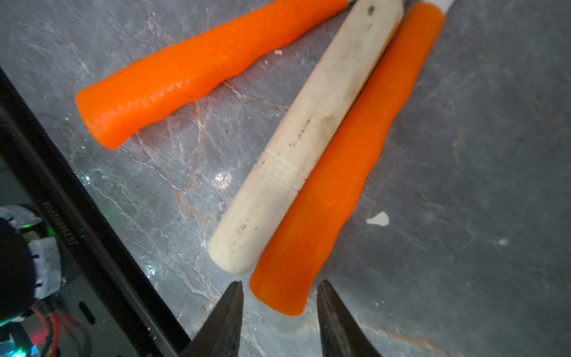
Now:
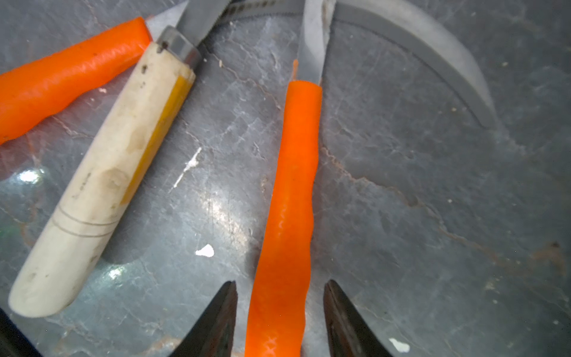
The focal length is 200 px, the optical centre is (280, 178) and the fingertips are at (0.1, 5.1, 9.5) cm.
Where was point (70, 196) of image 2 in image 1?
[286, 144]
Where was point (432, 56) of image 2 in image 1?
out of view
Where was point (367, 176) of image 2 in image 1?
out of view
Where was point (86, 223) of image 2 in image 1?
[297, 174]
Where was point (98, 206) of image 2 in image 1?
[309, 156]
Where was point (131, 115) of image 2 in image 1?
[355, 59]
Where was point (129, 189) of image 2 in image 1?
[329, 142]
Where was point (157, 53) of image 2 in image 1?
out of view
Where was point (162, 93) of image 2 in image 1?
[382, 38]
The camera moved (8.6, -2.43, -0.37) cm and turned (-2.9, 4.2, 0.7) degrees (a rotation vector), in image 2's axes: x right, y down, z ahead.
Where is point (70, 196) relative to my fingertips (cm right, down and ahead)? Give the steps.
In image 1: (286, 144)
Lens distortion: small
Corrected for the turn = (286, 144) rotated by (2.9, -4.2, -0.7) degrees = (271, 133)
Parallax in x = 271 − 70 = 201 px
Pixels from centre = 271 − 280 = -9 px
Depth = (focal length × move right − pixels from centre × move ahead) / parallax = (200 × 8.6 − (-9) × (-0.37)) / 201 = (1720 − 3.33) / 201 = 1716.67 / 201 = 8.5 cm
Right of the camera = (x − centre x) × depth / focal length = (70 − 280) × 8.5 / 200 = -8.9 cm
Down from the camera = (y − centre y) × depth / focal length = (196 − 178) × 8.5 / 200 = 0.8 cm
From the fingertips = (right, down, depth) − fingertips = (-8.9, 0.8, 8.5) − (0.1, 5.1, 9.5) = (-9.0, -4.3, -1.0) cm
Between the fingers? no
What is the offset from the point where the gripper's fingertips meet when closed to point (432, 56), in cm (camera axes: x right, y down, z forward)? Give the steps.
In image 1: out of view, so can't triangulate
Depth by eye ≈ 9.0 cm
Right of the camera ≈ 6.9 cm
Down from the camera ≈ -5.1 cm
From the fingertips = (right, down, depth) − fingertips = (6.9, -5.1, 9.0) − (0.1, 5.1, 9.5) = (6.8, -10.2, -0.5) cm
Between the fingers? no
